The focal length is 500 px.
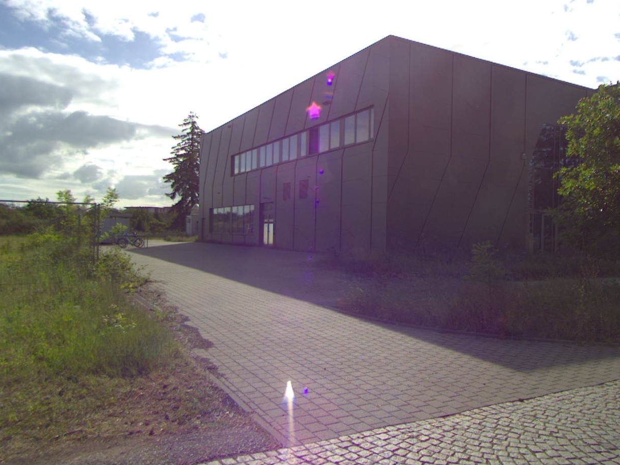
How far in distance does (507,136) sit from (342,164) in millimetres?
9143

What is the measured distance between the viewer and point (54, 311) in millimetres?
7025

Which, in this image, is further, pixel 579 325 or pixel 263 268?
pixel 263 268

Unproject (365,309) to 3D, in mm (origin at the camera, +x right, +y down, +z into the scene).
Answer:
(978, 1286, 8663)

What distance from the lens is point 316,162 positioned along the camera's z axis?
28620 mm

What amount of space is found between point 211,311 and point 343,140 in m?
19.1

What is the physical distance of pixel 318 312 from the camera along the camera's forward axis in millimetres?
8593

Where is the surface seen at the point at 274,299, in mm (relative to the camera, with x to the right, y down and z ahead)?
(-661, 1208, 9399)

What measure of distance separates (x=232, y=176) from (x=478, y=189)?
69.3 ft

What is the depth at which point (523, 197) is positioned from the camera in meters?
27.4

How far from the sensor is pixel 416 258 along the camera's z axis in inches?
598

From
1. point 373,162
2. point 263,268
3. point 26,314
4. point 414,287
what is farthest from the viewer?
point 373,162

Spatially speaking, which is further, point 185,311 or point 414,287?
point 414,287

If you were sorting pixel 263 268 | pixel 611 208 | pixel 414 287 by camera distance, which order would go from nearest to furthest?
pixel 414 287, pixel 611 208, pixel 263 268

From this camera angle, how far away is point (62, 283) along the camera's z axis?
9.20m

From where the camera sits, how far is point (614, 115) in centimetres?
1048

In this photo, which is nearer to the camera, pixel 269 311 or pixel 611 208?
pixel 269 311

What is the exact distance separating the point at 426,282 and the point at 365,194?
1485cm

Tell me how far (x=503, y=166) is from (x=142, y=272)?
20.6 m

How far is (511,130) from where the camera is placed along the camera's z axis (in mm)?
26932

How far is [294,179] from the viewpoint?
3072 centimetres

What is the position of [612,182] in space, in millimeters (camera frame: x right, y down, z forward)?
(5910, -948, 9689)

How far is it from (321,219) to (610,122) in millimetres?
18196
